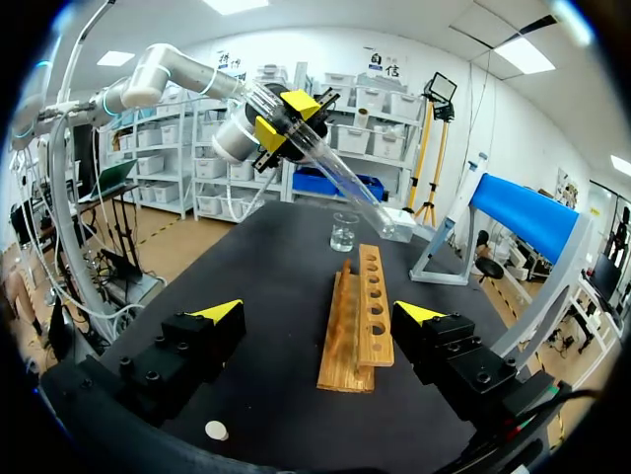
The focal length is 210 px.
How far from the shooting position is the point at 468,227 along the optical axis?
2312 millimetres

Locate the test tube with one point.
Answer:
[335, 171]

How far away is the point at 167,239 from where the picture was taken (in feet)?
5.89

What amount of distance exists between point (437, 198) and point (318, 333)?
2.52 metres

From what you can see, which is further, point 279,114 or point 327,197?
point 327,197

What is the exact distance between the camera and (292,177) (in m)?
1.90

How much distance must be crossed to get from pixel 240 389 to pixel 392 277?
0.37m

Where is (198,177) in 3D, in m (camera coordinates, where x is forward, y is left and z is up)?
(2.051, 1.393, 0.624)

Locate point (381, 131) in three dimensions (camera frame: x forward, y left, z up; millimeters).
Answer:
(1628, -540, 875)

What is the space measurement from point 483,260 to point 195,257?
8.485 feet

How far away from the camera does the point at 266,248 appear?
19.35 inches

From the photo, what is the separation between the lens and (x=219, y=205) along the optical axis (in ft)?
7.11

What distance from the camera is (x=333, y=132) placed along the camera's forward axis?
5.926 ft

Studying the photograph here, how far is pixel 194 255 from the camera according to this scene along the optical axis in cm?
166.4

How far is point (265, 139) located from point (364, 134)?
66.60 inches

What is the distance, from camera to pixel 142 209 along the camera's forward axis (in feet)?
7.80
